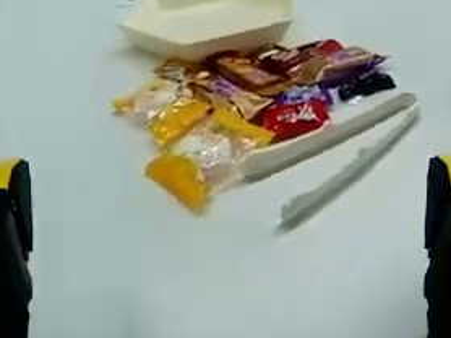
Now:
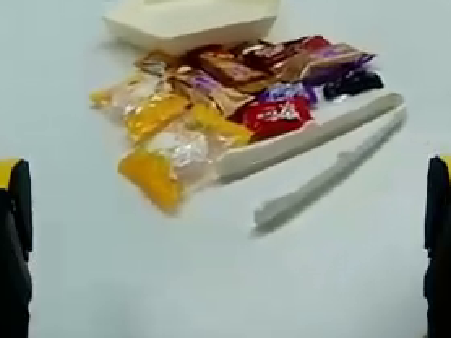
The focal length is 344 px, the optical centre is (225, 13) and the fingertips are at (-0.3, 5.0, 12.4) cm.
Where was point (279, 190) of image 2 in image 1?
[300, 188]
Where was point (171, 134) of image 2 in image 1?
[196, 137]
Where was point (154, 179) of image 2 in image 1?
[182, 181]
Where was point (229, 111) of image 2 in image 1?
[250, 114]
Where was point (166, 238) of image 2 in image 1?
[185, 238]
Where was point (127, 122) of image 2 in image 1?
[151, 127]
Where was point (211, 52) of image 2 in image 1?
[229, 58]
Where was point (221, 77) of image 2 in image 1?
[240, 81]
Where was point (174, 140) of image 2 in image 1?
[200, 143]
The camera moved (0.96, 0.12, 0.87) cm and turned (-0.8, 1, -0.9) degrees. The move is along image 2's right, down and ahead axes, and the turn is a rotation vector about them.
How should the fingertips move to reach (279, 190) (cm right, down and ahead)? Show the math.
Match in image 1: (300, 188)
Lens distortion: too large to triangulate
Depth by eye: about 17.3 cm
Right of the camera: about 3.0 cm
Down from the camera: about 9.9 cm
Offset = (right, down, depth) - fingertips = (3.0, 9.9, 17.3) - (-0.3, 5.0, 12.4) = (3.3, 4.9, 4.9) cm
Between the fingers? no
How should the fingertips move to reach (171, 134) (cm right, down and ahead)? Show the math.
Match in image 1: (196, 137)
Lens distortion: too large to triangulate
Depth by eye: about 20.0 cm
Right of the camera: about -3.4 cm
Down from the camera: about 7.4 cm
Offset = (right, down, depth) - fingertips = (-3.4, 7.4, 20.0) - (-0.3, 5.0, 12.4) = (-3.1, 2.4, 7.6) cm
Between the fingers? no
